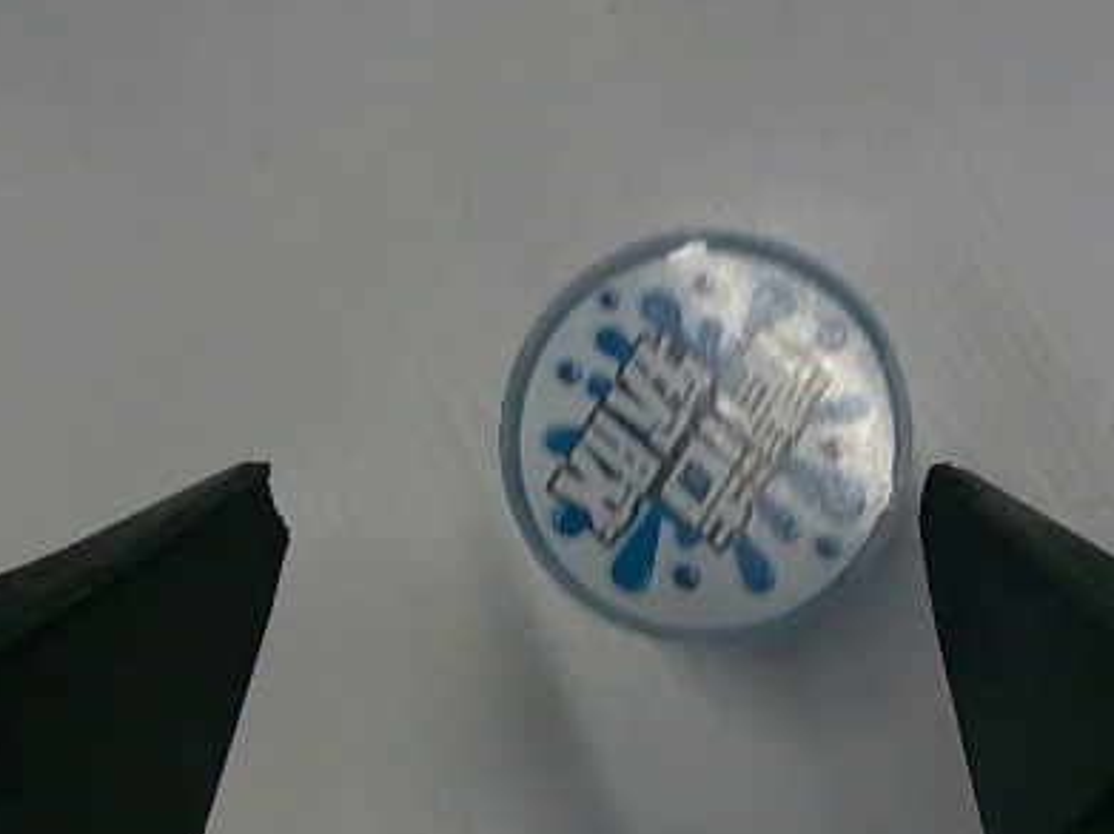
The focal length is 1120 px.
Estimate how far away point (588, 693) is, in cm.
23.2
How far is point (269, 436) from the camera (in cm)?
25.6
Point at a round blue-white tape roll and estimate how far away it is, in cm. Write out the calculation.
Location: (708, 425)
Edge pixels: (502, 435), (910, 435)
Size in pixels = 910 - 502 = 408 px
True size: about 6.2 cm
Depth = focal length * true size / size in pixels = 1120 * 6.2 / 408 = 17.0 cm
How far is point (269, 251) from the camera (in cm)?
26.5
